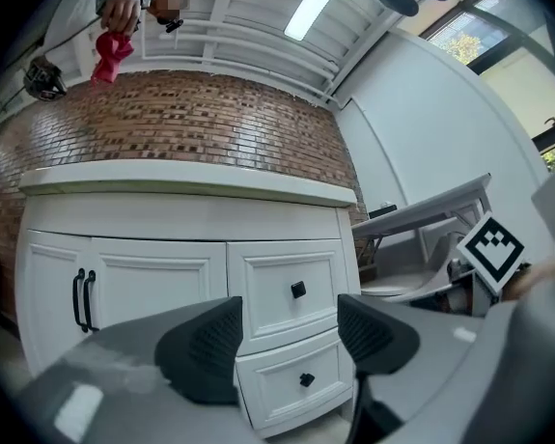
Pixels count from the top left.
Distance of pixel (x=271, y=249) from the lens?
~300 mm
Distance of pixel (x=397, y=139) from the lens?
~882 mm
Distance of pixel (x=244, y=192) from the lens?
~295 mm
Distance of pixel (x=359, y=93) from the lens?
~1136 mm
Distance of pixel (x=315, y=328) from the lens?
~279 mm
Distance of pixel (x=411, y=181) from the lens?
~813 mm
